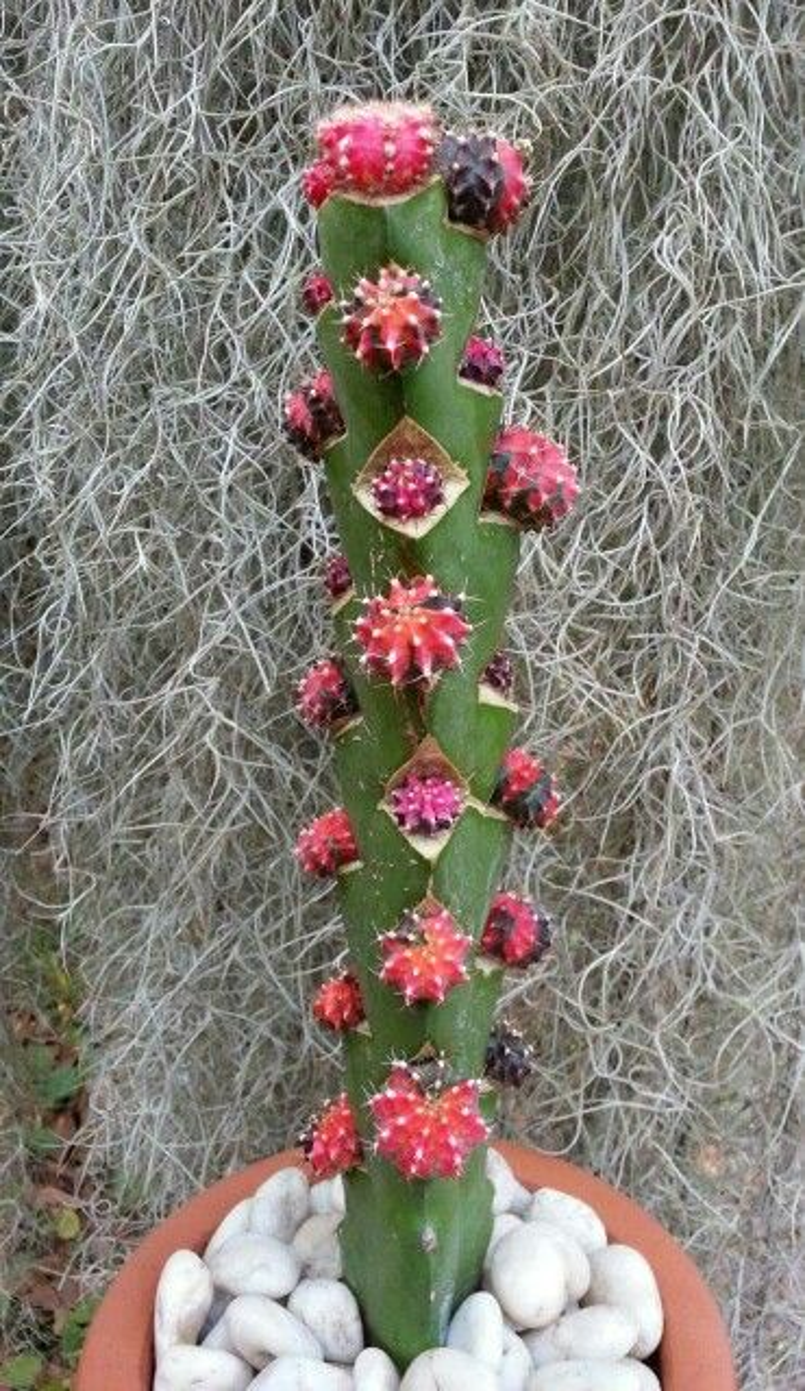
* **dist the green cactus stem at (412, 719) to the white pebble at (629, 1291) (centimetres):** 24.5
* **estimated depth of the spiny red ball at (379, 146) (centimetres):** 60.0
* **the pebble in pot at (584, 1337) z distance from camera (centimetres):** 74.6
